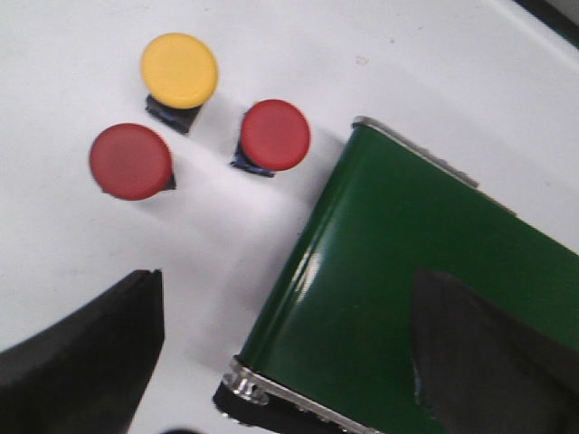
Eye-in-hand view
Measure pixel column 549, row 324 to pixel column 514, row 78, straight line.
1) 19.4 centimeters
2) 11.6 centimeters
1
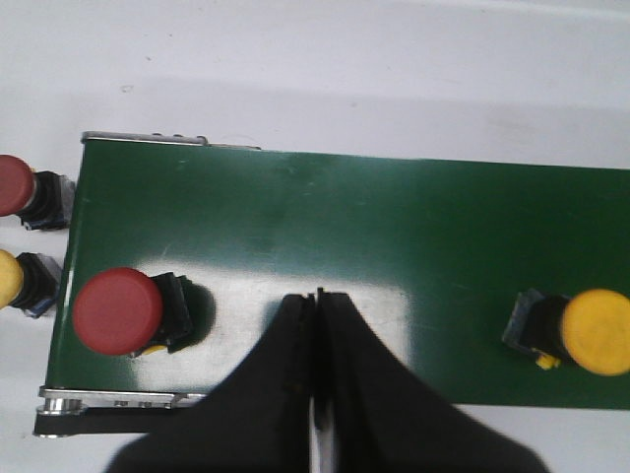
Measure pixel column 63, row 45 to pixel column 574, row 210, straight line.
1) 39.4 centimeters
2) 10.2 centimeters
3) 5.2 centimeters
4) 20.0 centimeters
1
